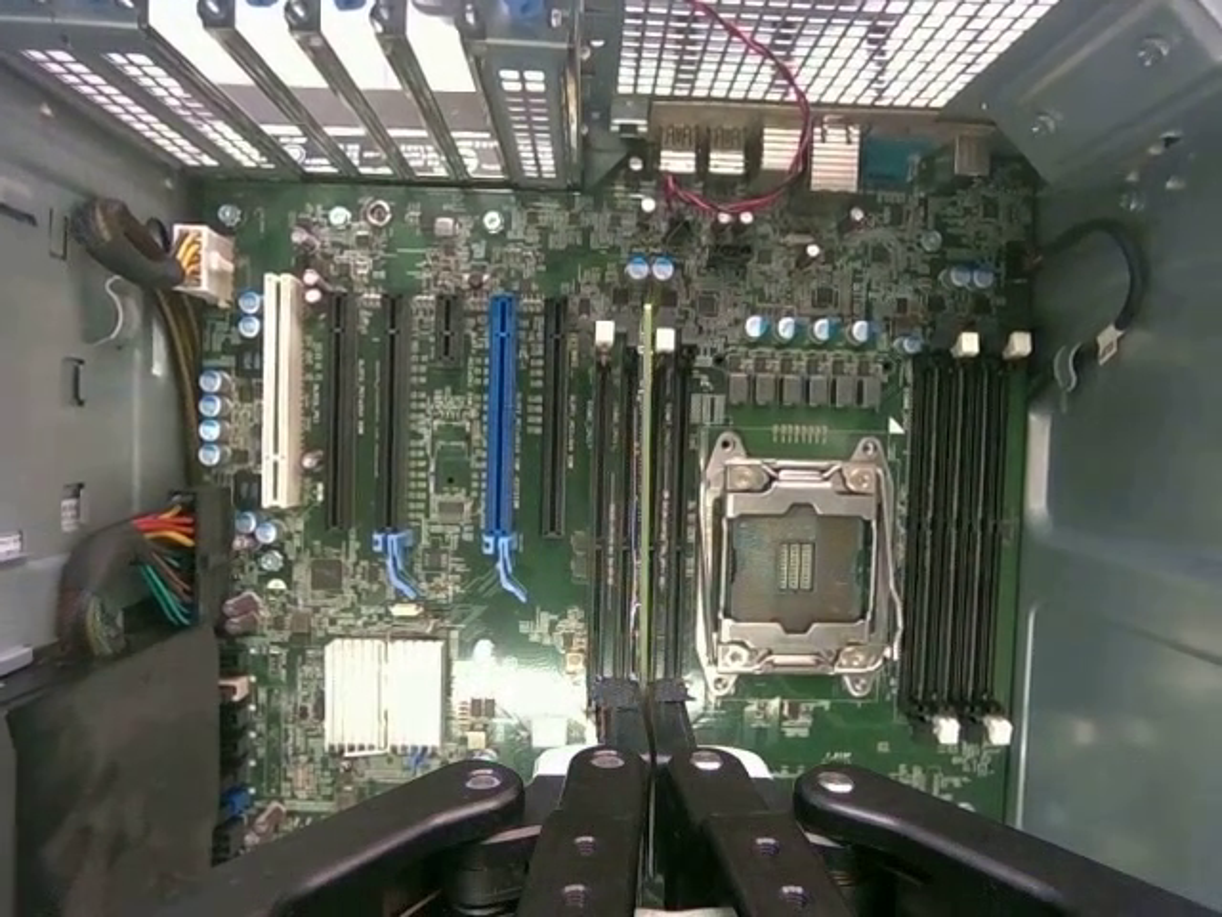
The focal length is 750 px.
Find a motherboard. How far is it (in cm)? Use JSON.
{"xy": [545, 444], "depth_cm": 29.3}
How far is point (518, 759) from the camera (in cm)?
29.8
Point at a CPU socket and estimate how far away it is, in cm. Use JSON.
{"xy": [795, 533], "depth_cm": 29.5}
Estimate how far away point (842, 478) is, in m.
0.294
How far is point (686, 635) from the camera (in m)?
0.297
